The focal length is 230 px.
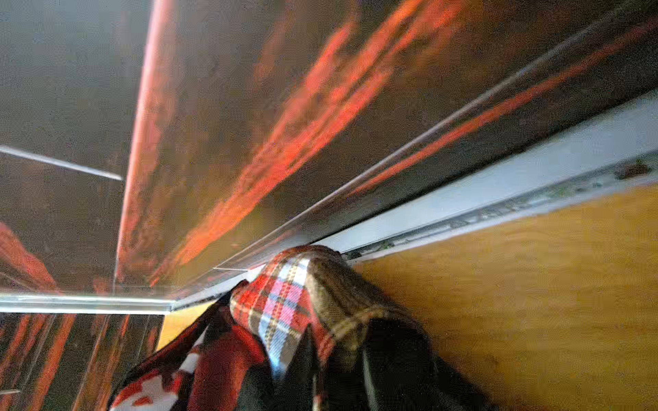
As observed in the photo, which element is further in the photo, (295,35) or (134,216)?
(134,216)

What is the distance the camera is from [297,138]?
0.376 ft

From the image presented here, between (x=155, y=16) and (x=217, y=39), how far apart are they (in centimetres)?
1.6

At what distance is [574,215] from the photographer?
95 mm

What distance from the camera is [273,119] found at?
0.340 feet

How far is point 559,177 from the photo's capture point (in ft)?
0.38

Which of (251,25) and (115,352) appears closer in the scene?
(251,25)

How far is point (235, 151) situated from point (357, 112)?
2.59 inches

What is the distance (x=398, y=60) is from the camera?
8.2cm

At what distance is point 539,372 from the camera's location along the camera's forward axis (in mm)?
91

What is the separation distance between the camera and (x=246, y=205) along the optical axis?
17.7 centimetres

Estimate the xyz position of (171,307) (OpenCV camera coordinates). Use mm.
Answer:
(-558, 345, 798)

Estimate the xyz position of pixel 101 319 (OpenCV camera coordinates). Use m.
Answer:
(-0.732, 0.351, 0.731)

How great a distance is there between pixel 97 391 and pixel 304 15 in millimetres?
1085

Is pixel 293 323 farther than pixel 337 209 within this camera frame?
No

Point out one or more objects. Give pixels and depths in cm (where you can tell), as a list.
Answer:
- cloth (284,302)
- rail (499,192): 13.3 cm

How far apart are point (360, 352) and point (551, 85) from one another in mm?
121

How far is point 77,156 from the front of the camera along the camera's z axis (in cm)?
11.5
